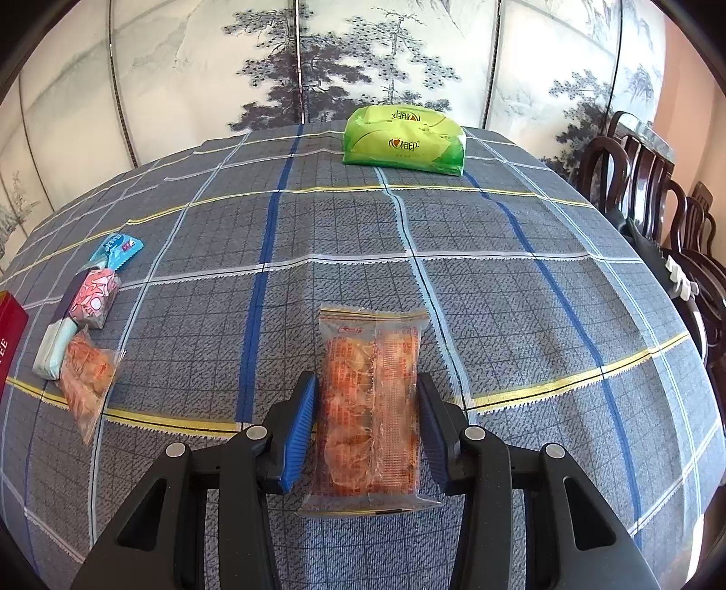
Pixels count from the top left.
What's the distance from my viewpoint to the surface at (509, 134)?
around 63.2 cm
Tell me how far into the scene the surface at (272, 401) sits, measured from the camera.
around 12.2 cm
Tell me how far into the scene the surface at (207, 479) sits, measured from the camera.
around 6.0 cm
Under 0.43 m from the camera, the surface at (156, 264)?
yes
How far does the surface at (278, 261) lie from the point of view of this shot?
around 18.4 cm
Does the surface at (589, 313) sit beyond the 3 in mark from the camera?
yes
